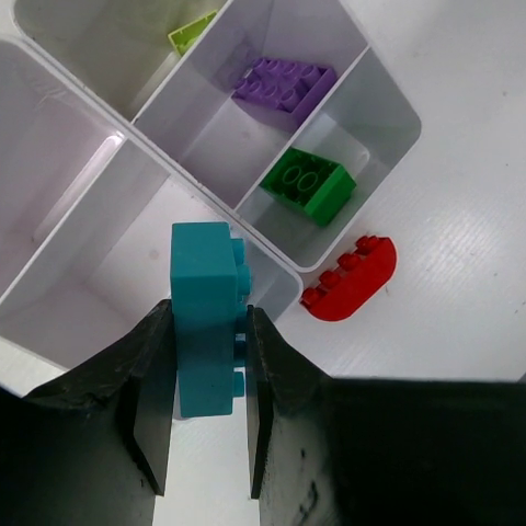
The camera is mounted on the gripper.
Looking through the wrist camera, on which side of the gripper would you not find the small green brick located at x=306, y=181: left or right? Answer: left
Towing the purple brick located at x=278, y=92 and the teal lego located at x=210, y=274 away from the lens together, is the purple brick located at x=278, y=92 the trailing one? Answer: no
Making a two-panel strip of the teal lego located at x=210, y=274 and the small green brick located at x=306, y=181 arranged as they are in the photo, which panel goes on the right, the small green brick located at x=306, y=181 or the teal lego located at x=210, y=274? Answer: the small green brick
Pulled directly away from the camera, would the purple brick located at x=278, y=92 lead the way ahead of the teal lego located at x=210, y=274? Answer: yes
